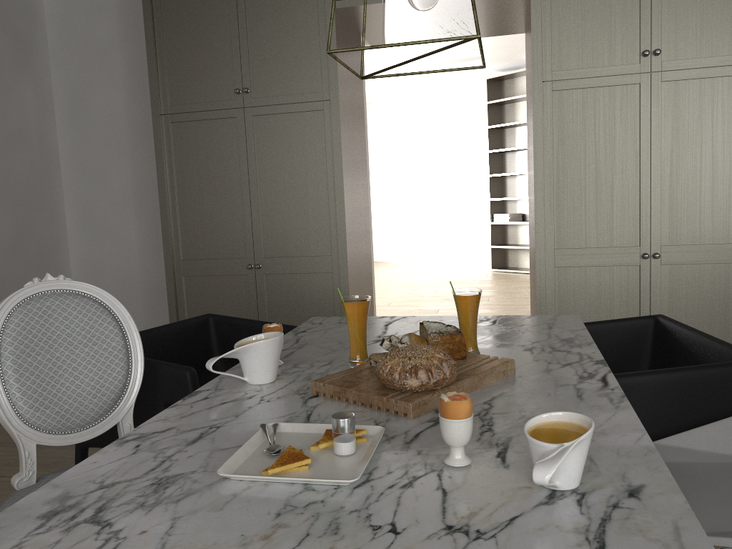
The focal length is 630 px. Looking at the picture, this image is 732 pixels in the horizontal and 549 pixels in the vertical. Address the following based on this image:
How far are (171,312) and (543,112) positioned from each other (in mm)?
2232

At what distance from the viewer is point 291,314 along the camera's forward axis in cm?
343

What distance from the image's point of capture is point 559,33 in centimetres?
296

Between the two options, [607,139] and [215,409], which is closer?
[215,409]

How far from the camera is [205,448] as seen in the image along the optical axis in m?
1.03

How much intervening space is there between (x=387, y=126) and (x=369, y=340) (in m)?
8.32

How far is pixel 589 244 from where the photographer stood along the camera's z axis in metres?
3.05

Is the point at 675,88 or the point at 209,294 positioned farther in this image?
the point at 209,294

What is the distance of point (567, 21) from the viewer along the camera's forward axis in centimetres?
295

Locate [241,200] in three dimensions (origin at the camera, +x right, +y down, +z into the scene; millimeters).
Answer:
(-671, -398, 3408)

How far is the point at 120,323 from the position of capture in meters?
1.59

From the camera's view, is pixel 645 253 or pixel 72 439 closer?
pixel 72 439

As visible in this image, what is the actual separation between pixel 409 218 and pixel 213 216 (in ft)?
20.7

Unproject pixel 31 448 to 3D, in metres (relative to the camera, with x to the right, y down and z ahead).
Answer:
(-0.75, 0.39, 1.42)

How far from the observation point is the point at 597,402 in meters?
1.15

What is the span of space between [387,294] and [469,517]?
5772 mm

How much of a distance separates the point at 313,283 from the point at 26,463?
2056 millimetres

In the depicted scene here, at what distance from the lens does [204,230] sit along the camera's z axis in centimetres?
348

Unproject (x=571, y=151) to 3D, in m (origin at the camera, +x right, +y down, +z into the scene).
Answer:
(0.98, -0.59, 3.01)

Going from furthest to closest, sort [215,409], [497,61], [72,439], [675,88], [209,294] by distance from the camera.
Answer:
1. [497,61]
2. [209,294]
3. [675,88]
4. [72,439]
5. [215,409]

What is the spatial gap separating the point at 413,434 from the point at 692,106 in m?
2.53

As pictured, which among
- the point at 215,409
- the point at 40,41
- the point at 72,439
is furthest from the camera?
the point at 40,41

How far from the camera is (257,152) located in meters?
3.36
